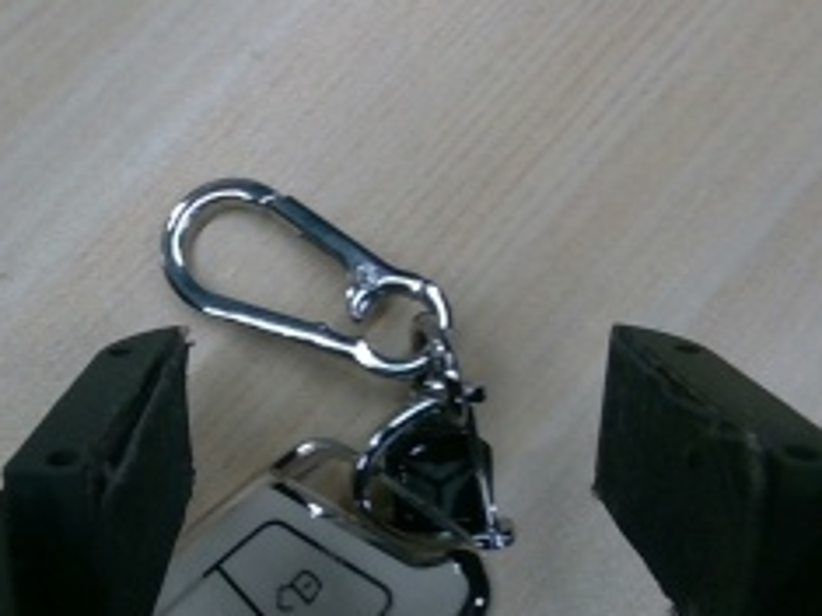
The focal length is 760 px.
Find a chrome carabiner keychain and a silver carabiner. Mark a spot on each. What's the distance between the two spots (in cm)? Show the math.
Chrome carabiner keychain: pixel (424, 463), depth ≈ 10.6 cm
Silver carabiner: pixel (379, 281), depth ≈ 11.8 cm
Gap across the image ≈ 2.7 cm
Depth gap = 11.8 − 10.6 = 1.2 cm
Distance = √(gap across the image² + depth gap²) = √(2.7² + 1.2²) = 3.0 cm
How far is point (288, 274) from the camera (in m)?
0.12
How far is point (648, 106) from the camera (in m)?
0.13
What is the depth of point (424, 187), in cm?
12.5
